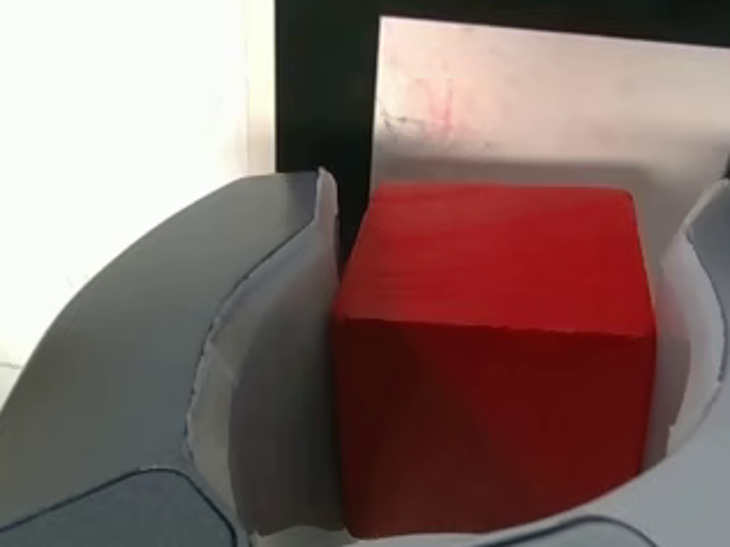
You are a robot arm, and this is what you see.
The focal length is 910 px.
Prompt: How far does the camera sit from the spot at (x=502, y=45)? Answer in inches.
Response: 5.9 inches

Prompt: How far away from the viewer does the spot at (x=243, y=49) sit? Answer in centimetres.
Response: 15.7 centimetres

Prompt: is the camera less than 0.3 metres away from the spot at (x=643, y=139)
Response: yes

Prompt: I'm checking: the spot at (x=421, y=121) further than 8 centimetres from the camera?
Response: yes

